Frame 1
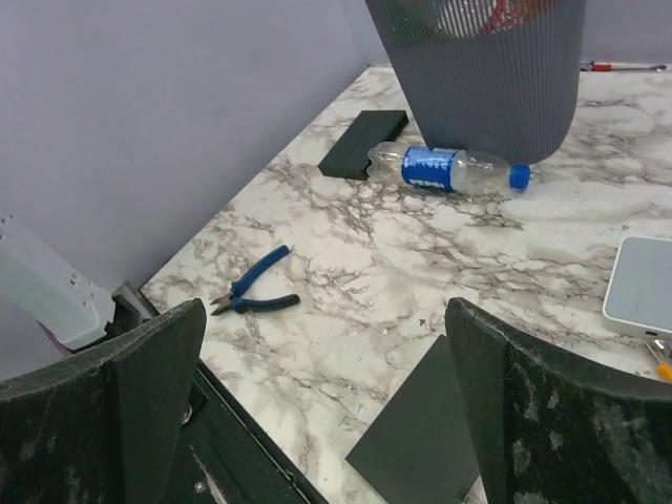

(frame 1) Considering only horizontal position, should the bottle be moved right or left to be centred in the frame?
left

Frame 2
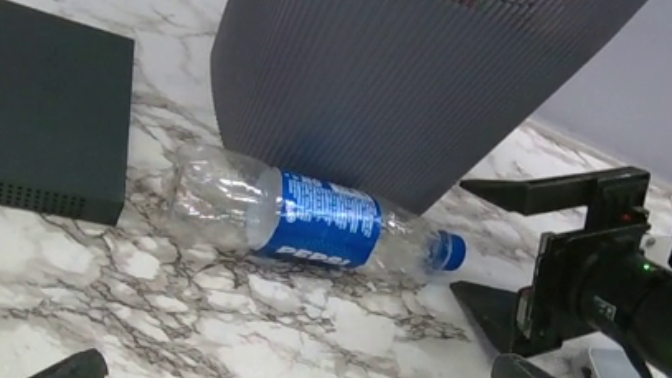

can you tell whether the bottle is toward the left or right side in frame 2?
left

